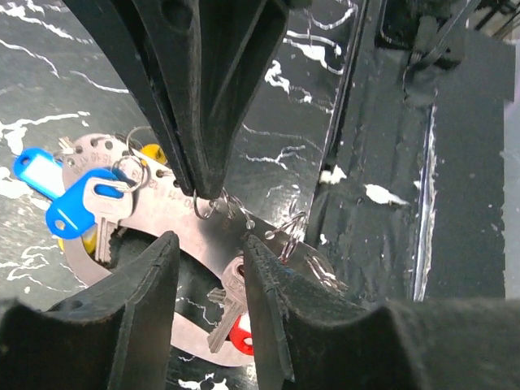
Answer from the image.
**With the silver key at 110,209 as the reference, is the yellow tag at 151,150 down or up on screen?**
Up

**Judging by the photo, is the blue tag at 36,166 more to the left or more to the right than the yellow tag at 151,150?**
Left

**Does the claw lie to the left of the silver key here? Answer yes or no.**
No

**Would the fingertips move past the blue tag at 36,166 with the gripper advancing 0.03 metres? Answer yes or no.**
No

